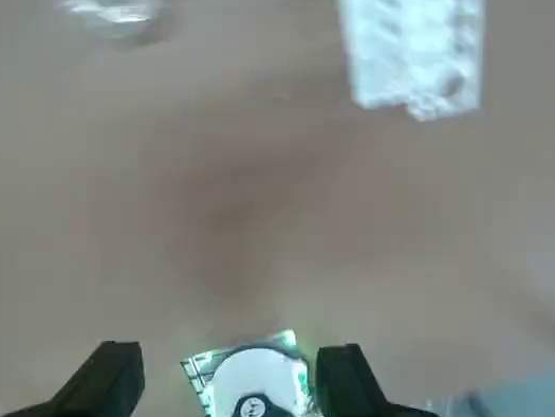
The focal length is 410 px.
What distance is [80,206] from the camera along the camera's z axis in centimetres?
54.2

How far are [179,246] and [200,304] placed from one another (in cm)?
11.1

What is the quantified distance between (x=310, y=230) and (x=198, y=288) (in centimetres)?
19.4

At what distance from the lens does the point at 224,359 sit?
0.682 meters

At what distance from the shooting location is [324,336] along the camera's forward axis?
2.303 feet

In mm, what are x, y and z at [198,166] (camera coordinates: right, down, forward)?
(-106, -55, 542)

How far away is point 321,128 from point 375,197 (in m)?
0.134

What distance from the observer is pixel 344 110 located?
0.539 m

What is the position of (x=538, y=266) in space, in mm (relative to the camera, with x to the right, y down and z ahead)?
(439, 97, 700)

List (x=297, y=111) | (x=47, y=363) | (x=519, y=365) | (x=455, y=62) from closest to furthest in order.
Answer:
(x=455, y=62) → (x=297, y=111) → (x=47, y=363) → (x=519, y=365)

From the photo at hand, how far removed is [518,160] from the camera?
607mm

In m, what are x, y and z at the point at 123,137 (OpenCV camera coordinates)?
(-0.195, -0.090, 0.511)

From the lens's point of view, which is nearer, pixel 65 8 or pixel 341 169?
pixel 65 8

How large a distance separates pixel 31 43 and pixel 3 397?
0.584 meters

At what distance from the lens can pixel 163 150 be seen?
0.526 m

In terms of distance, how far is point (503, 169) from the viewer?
24.01 inches

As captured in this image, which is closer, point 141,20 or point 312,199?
point 141,20

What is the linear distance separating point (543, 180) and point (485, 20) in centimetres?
26.2

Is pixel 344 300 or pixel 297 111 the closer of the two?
pixel 297 111

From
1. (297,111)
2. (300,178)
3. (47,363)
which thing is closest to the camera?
(297,111)

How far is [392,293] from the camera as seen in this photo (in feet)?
2.241

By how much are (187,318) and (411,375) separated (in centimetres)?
44.3

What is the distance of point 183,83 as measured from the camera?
1.624 feet
